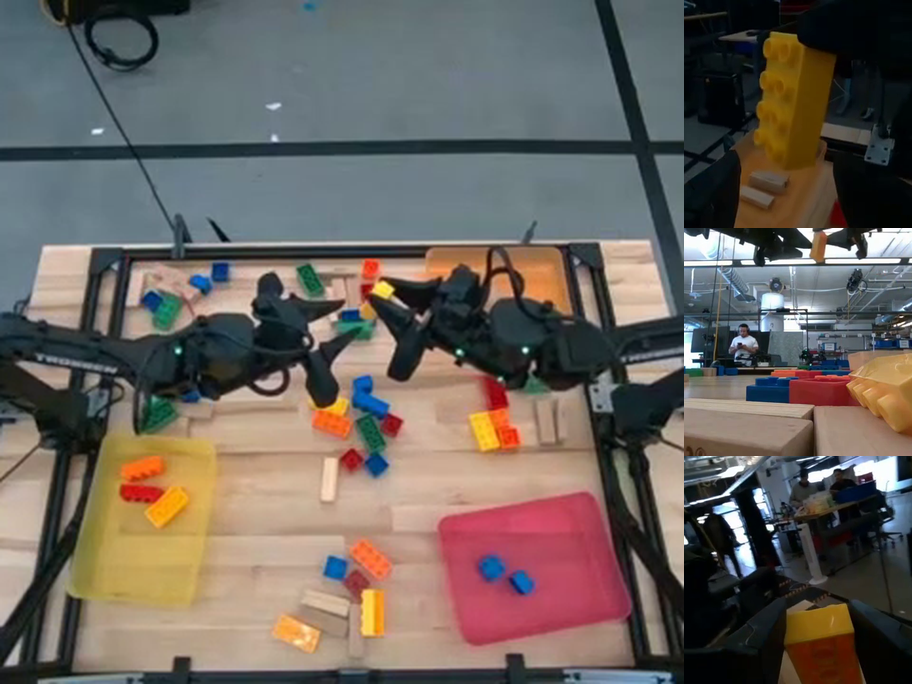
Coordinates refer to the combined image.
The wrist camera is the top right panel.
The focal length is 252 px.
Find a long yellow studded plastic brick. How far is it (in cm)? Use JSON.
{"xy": [791, 96], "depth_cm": 11.2}
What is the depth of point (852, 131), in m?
0.71
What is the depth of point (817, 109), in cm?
11.6
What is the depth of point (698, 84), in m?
2.54
